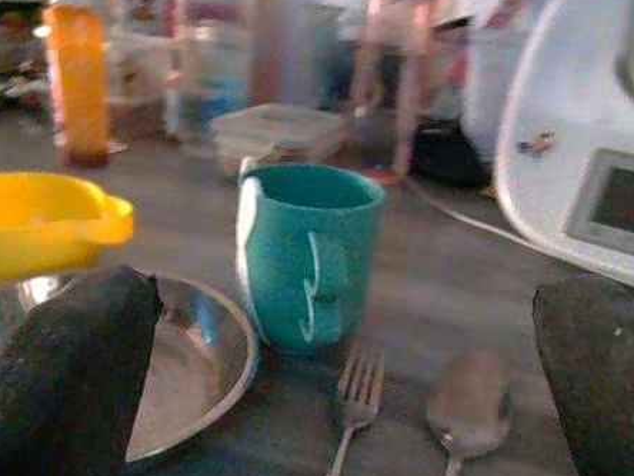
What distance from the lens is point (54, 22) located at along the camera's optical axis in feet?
1.766

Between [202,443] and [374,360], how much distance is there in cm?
11.1

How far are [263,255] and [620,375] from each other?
8.91 inches

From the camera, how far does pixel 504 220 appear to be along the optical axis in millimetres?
556

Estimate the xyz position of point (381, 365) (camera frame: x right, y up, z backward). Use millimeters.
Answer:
(35, -70, -318)

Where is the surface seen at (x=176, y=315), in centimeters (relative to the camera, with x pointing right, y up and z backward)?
(-7.7, -4.2, -31.5)

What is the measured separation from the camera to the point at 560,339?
0.087 m

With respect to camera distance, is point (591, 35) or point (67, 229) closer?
point (67, 229)

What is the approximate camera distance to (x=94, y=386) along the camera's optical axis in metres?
0.071

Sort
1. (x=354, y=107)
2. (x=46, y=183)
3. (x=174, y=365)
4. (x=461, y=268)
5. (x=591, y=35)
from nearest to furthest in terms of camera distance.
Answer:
(x=174, y=365), (x=46, y=183), (x=461, y=268), (x=591, y=35), (x=354, y=107)

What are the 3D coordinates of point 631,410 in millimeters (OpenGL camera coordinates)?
(38, -21, -69)

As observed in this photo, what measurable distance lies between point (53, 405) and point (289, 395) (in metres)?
0.233

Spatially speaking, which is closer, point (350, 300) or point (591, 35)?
point (350, 300)

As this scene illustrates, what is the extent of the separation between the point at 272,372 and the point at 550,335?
227 millimetres

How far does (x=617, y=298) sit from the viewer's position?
82 millimetres

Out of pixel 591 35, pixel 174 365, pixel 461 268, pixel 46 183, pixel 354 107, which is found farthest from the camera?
pixel 354 107

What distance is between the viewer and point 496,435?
265mm

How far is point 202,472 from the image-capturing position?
0.776ft

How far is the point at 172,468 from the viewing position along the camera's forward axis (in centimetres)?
23.6

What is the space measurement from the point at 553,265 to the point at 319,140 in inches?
9.66

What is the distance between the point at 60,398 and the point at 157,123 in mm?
698

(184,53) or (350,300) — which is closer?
(350,300)

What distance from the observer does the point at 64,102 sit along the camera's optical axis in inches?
22.06
